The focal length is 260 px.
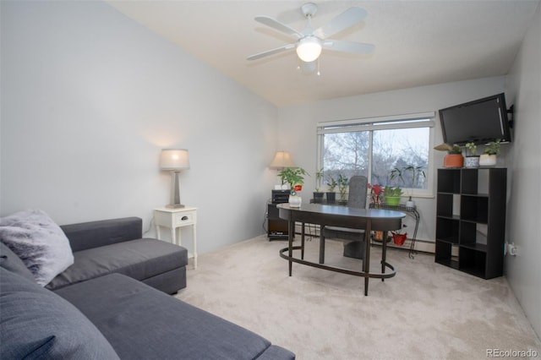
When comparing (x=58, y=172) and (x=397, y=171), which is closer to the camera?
(x=58, y=172)

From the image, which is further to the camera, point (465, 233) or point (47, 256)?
point (465, 233)

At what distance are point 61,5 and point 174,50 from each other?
3.78 ft

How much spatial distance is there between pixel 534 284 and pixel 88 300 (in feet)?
9.95

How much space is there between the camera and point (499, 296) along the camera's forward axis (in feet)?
8.07

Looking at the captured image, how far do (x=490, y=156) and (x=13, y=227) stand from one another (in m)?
4.37

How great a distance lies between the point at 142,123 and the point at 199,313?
2.38m

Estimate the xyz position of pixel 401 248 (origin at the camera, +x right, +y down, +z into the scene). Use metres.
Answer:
(1.97, 1.04, 3.97)

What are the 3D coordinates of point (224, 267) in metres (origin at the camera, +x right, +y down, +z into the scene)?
(-0.54, 1.03, 3.12)

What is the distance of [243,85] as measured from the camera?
433 centimetres

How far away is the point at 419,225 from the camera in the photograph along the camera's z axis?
395cm

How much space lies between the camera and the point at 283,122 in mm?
5234

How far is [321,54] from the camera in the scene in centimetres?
317

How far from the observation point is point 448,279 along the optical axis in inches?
112

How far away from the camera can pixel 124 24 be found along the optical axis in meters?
2.80

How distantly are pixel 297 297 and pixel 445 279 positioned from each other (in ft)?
5.62

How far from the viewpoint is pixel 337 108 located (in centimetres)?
466

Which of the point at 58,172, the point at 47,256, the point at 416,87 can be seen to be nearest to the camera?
the point at 47,256

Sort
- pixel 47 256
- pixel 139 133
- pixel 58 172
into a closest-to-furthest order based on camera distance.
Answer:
1. pixel 47 256
2. pixel 58 172
3. pixel 139 133

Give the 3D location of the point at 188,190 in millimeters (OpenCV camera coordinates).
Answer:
(-1080, 140, 3488)

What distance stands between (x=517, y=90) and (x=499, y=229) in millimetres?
1490

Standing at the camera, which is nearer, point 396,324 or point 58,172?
point 396,324

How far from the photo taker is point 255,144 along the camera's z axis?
15.2ft
